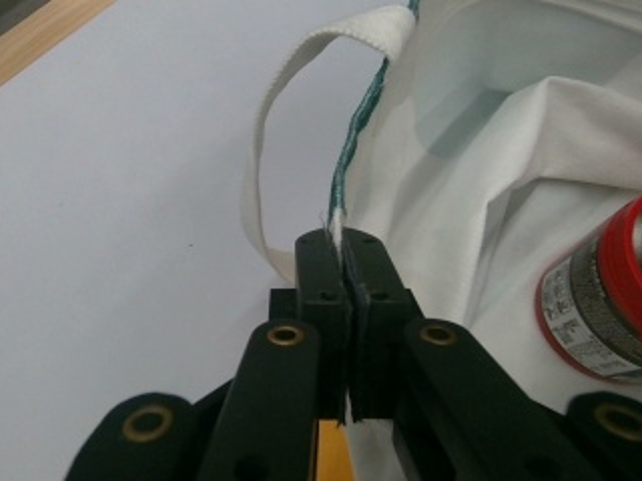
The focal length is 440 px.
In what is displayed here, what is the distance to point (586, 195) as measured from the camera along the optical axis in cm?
24.1

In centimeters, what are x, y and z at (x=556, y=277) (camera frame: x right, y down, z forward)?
(10.4, 1.6, 20.0)

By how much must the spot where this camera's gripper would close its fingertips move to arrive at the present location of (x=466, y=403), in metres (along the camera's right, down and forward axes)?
(0.018, 0.014, -0.056)

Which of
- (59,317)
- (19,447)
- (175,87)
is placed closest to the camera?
(19,447)

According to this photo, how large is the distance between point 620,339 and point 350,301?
0.428 ft

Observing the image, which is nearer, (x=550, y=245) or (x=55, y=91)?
(x=550, y=245)

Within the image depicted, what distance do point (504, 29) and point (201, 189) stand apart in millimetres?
175

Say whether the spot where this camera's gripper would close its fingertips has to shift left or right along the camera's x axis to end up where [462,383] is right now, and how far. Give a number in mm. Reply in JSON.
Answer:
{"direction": "right", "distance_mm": 19}

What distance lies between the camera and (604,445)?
0.056 m

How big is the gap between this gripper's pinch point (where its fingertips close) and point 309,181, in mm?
145

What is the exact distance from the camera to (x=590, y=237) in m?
0.183

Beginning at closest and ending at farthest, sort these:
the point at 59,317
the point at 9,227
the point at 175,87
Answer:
the point at 59,317 → the point at 9,227 → the point at 175,87

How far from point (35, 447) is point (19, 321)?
0.066 meters

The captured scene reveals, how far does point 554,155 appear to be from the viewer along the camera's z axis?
0.226 m

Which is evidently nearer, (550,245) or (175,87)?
(550,245)

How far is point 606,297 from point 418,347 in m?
0.127

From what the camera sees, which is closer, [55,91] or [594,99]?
[594,99]

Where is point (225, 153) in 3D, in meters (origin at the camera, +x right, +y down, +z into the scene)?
(-0.059, -0.053, 0.262)

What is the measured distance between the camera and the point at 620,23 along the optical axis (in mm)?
196

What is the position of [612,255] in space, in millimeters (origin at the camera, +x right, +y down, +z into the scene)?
(102, 5, 160)

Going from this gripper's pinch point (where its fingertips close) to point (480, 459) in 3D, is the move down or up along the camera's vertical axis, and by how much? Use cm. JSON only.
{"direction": "down", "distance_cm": 1.7}

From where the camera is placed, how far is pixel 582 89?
0.207m

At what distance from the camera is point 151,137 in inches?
10.56

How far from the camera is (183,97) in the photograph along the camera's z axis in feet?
0.925

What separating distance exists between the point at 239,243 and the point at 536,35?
17.5 cm

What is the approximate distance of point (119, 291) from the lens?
0.740ft

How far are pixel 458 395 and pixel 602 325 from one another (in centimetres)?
14.0
